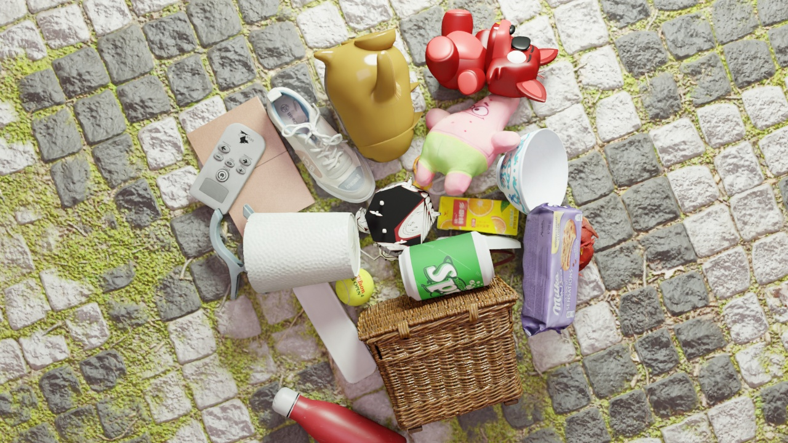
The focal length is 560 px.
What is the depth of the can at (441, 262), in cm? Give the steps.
Opposite edges: (401, 278), (491, 257)
Physical size: about 14.7 cm
Size in the image = sqrt((491 - 401)^2 + (278 - 257)^2) = 92 px
Distance from the camera = focal length * physical size / size in the image = 560 * 14.7 / 92 = 89.5 cm
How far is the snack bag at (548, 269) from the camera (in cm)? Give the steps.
Opposite edges: (546, 203), (538, 333)
Physical size: about 19.9 cm
Size in the image = sqrt((546 - 538)^2 + (333 - 203)^2) = 130 px
Distance from the camera = focal length * physical size / size in the image = 560 * 19.9 / 130 = 85.7 cm
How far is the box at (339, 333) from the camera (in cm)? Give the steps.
Opposite edges: (309, 285), (364, 378)
Physical size: about 18.9 cm
Size in the image = sqrt((364 - 309)^2 + (378 - 285)^2) = 108 px
Distance from the camera = focal length * physical size / size in the image = 560 * 18.9 / 108 = 98.0 cm
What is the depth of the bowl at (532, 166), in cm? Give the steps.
Opposite edges: (527, 133), (527, 214)
Physical size: about 13.2 cm
Size in the image = 214 - 133 = 81 px
Distance from the camera = focal length * physical size / size in the image = 560 * 13.2 / 81 = 91.3 cm
